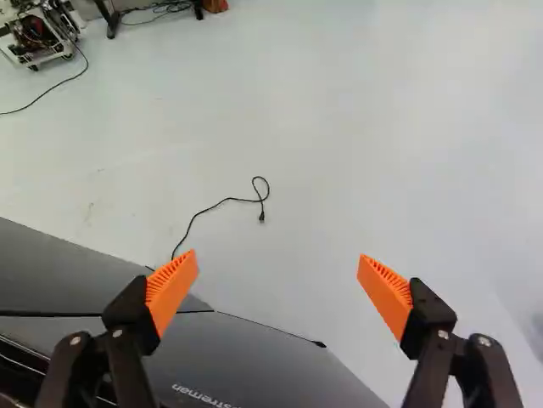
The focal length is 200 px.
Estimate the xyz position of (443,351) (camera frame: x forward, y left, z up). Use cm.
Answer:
(9.5, -7.8, -6.6)

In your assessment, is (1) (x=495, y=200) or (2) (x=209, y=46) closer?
(1) (x=495, y=200)

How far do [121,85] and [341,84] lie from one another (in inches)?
68.08

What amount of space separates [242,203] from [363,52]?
5.580 ft

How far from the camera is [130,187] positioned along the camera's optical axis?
3.839 feet

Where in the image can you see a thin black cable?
(226, 200)

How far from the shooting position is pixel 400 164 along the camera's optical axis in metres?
1.203

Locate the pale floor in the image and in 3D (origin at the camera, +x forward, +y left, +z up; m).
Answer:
(373, 137), at (1.295, -0.597, 0.482)

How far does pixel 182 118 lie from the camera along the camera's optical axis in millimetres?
1406

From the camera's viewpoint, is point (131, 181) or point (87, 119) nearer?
point (131, 181)

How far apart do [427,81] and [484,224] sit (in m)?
1.174

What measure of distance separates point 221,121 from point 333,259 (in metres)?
1.154

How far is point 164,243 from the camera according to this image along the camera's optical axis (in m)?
1.023

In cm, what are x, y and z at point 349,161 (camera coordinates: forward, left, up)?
(121.6, -41.7, 30.4)

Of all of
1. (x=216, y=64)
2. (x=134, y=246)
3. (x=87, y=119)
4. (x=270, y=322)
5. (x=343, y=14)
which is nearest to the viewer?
(x=270, y=322)

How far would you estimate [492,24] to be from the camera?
1.903m

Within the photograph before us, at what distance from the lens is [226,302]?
90.1 cm

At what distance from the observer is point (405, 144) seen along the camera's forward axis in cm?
126.3

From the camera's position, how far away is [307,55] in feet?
5.568
